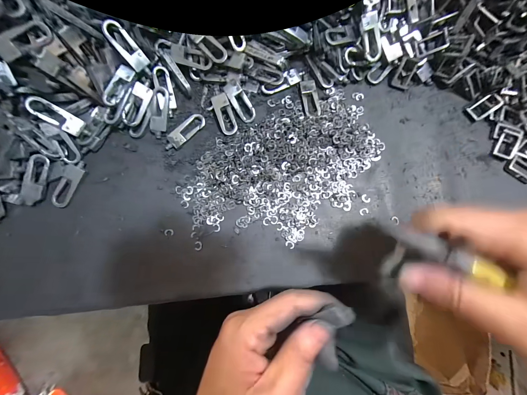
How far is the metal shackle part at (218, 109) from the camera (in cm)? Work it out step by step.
Edge pixels: (217, 94), (232, 135)
Real size ≈ 4.0 cm
Apparent size = √((232 − 217)² + (135 − 94)²) = 44 px
Focal length ≈ 220 px
Distance = focal length × real size ÷ apparent size = 220 × 4.0 ÷ 44 = 20.0 cm
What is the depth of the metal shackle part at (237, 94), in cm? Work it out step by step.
Edge pixels: (228, 82), (252, 122)
Real size ≈ 4.3 cm
Apparent size = √((252 − 228)² + (122 − 82)²) = 47 px
Distance = focal length × real size ÷ apparent size = 220 × 4.3 ÷ 47 = 20.1 cm
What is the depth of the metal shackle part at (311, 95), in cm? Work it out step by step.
Edge pixels: (306, 78), (312, 115)
Real size ≈ 3.7 cm
Apparent size = √((312 − 306)² + (115 − 78)²) = 37 px
Distance = focal length × real size ÷ apparent size = 220 × 3.7 ÷ 37 = 22.0 cm
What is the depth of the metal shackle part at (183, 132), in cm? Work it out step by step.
Edge pixels: (166, 148), (203, 116)
Real size ≈ 4.6 cm
Apparent size = √((203 − 166)² + (148 − 116)²) = 49 px
Distance = focal length × real size ÷ apparent size = 220 × 4.6 ÷ 49 = 20.7 cm
